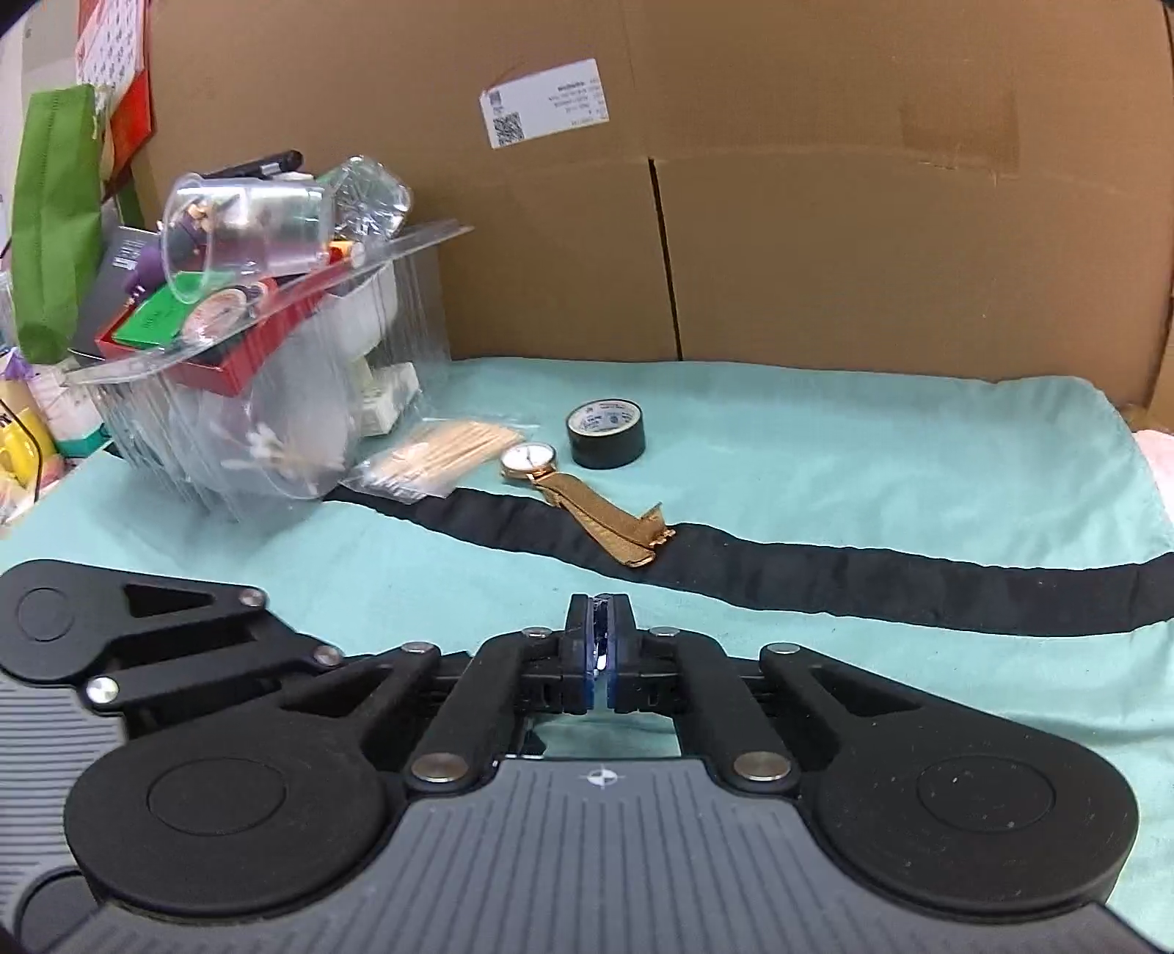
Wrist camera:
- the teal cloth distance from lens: 23.8cm.
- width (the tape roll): 3.7cm.
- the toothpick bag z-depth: 27.7cm.
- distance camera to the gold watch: 24.5cm.
